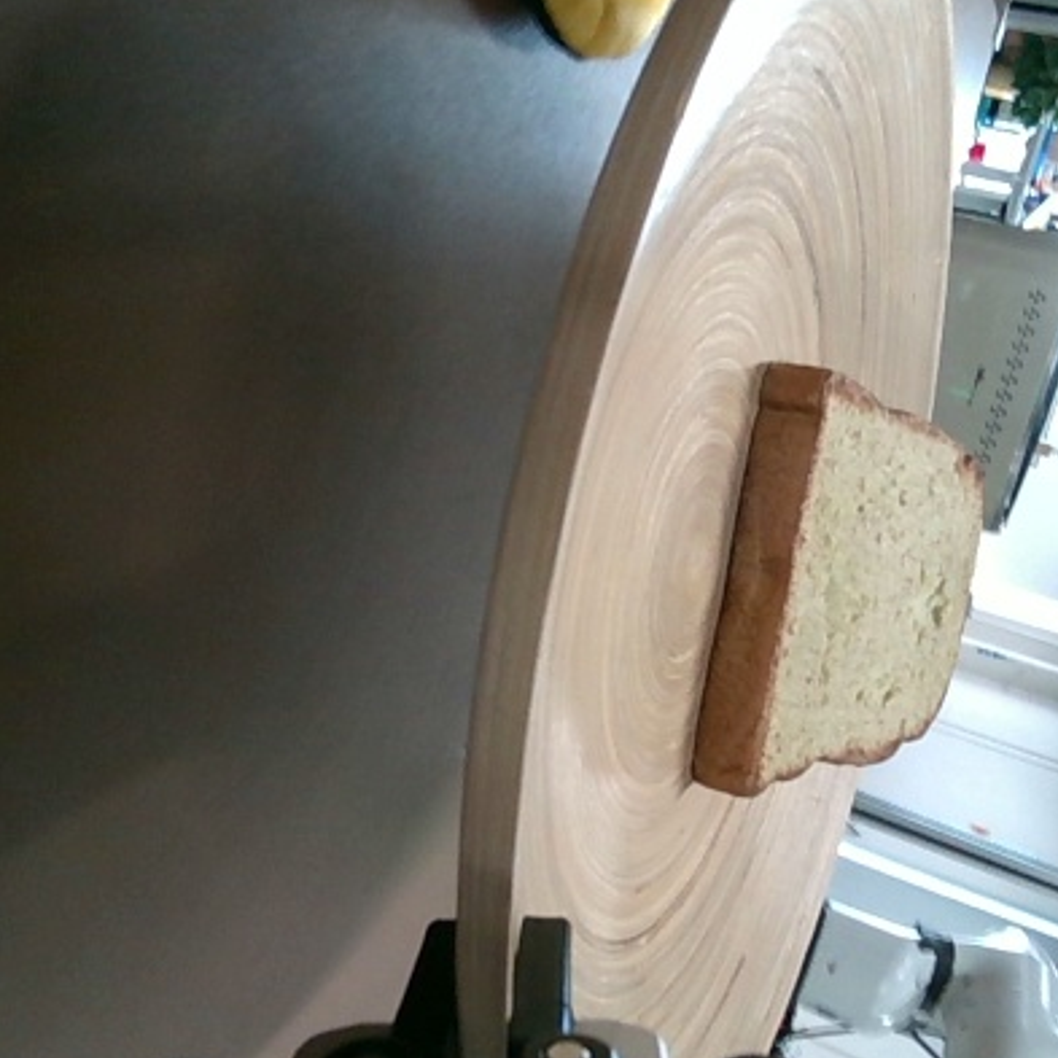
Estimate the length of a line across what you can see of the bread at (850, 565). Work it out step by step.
Actual span: about 9.3 cm
Opposite edges: (813, 762), (881, 405)
Apparent span = sqrt((881 - 813)^2 + (762 - 405)^2) = 363 px
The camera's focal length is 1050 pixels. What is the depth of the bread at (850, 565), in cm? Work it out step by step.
Depth = focal length * actual span / apparent span = 1050 * 9.3 / 363 = 26.9 cm
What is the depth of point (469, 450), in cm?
30.3
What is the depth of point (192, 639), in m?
0.211
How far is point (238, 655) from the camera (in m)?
0.227
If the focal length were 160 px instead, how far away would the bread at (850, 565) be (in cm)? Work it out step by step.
Depth = focal length * actual span / apparent span = 160 * 9.3 / 363 = 4.1 cm
